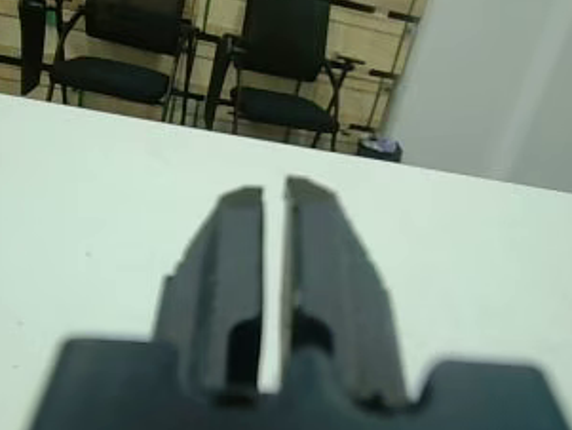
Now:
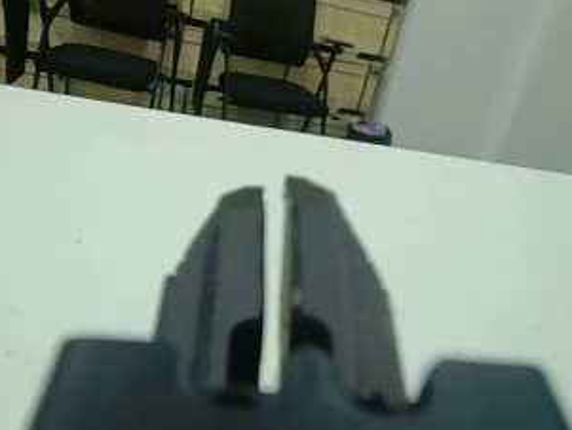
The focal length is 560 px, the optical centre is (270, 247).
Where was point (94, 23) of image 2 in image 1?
[108, 37]
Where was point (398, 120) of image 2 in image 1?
[408, 138]
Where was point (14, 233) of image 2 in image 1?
[21, 243]
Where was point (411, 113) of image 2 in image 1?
[423, 131]
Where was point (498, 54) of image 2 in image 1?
[510, 73]
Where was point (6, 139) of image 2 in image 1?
[17, 150]
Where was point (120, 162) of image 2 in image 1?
[130, 174]
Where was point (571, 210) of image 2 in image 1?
out of view
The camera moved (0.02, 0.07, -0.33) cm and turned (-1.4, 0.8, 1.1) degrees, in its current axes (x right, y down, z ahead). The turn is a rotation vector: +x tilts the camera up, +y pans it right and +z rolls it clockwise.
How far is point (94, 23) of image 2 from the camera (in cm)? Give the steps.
Match in image 1: (108, 37)
Lens distortion: small
Corrected for the turn = (108, 37) rotated by (1.4, -0.8, -1.1) degrees = (94, 24)
Parallax in y = 24 - 23 = 1 px, too small to triangulate
Depth ≈ 253.9 cm
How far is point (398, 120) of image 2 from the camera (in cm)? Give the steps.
Match in image 1: (408, 138)
Lens distortion: small
Corrected for the turn = (408, 138) rotated by (1.4, -0.8, -1.1) degrees = (398, 122)
Parallax in y = 122 - 120 = 2 px, too small to triangulate
Depth ≈ 288.3 cm
